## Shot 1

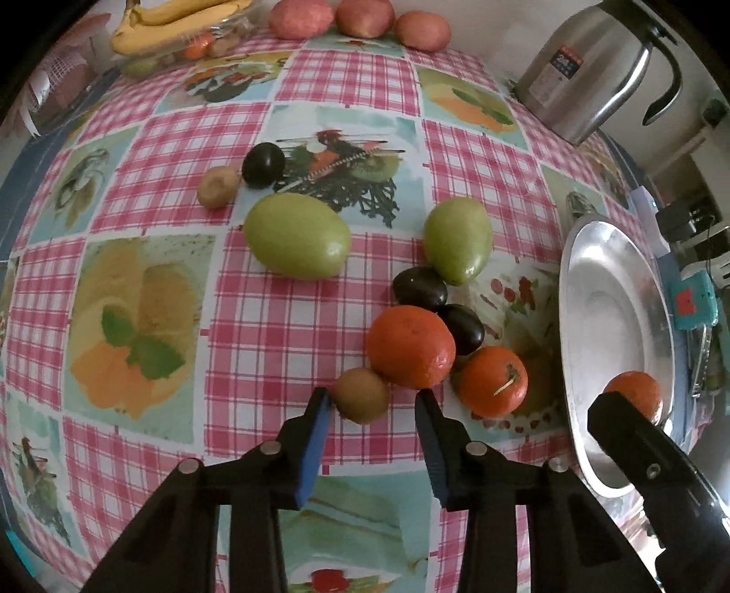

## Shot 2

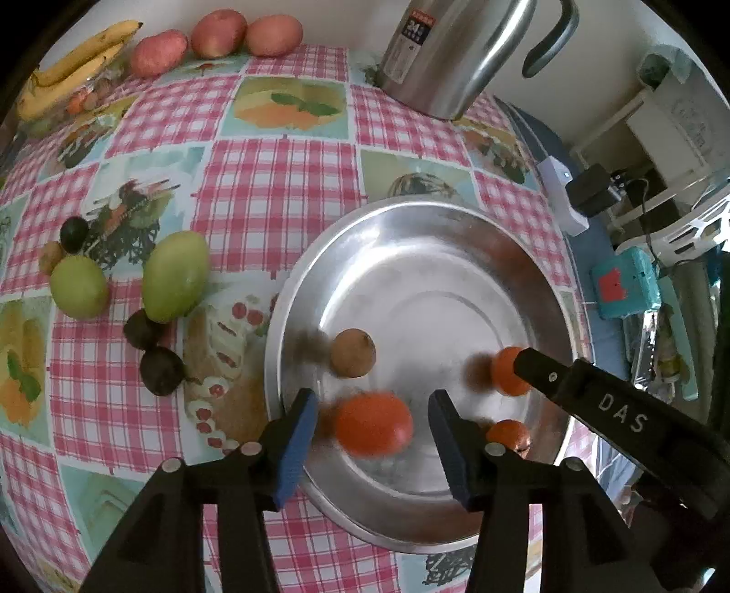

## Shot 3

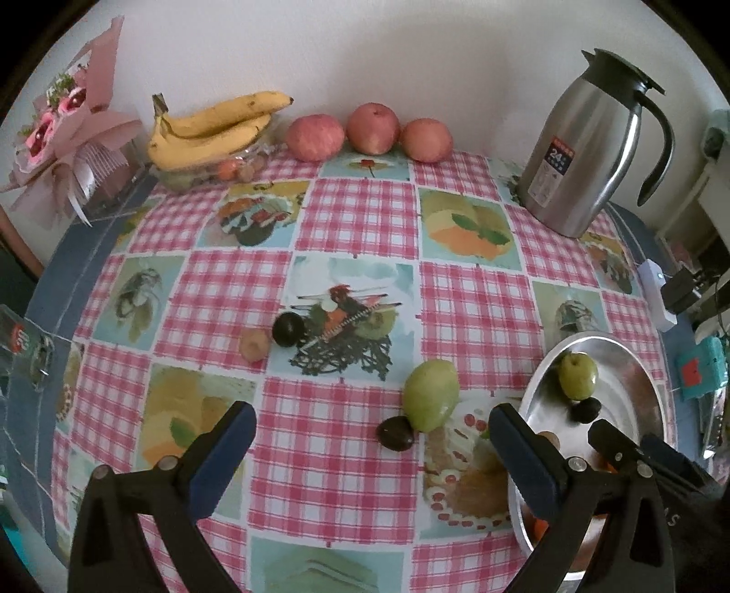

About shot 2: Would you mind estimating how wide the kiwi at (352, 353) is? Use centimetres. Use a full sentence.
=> From the image, the width of the kiwi at (352, 353) is estimated at 2.6 cm.
